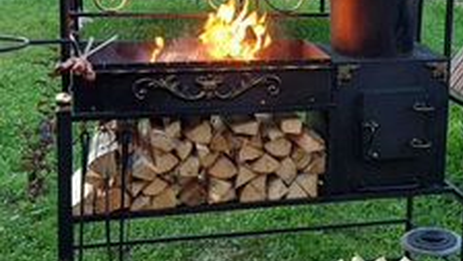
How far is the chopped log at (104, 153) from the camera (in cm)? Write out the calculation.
Endpoints: (105, 127), (102, 178)
Actual size ~ 15.8 cm
Size in pixels = sqrt((105 - 102)**2 + (178 - 127)**2) = 51 px
Focal length ~ 780 px
Distance from the camera = focal length * actual size / size in pixels = 780 * 15.8 / 51 = 241.6 cm
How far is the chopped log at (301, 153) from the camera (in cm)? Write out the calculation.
Endpoints: (303, 132), (303, 173)
Actual size ~ 12.9 cm
Size in pixels = 173 - 132 = 41 px
Distance from the camera = focal length * actual size / size in pixels = 780 * 12.9 / 41 = 245.4 cm
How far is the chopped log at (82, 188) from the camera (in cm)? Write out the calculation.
Endpoints: (79, 167), (79, 215)
Actual size ~ 14.4 cm
Size in pixels = 215 - 167 = 48 px
Distance from the camera = focal length * actual size / size in pixels = 780 * 14.4 / 48 = 234.0 cm
